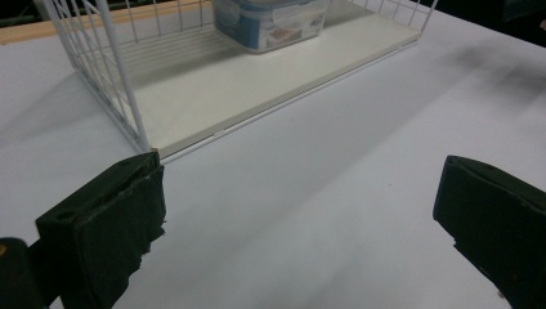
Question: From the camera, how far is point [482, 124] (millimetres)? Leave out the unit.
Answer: 271

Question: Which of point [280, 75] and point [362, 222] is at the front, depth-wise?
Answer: point [362, 222]

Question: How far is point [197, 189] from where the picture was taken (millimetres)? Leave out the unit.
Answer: 185

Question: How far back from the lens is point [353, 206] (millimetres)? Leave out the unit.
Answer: 188

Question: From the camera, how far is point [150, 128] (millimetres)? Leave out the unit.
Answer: 201

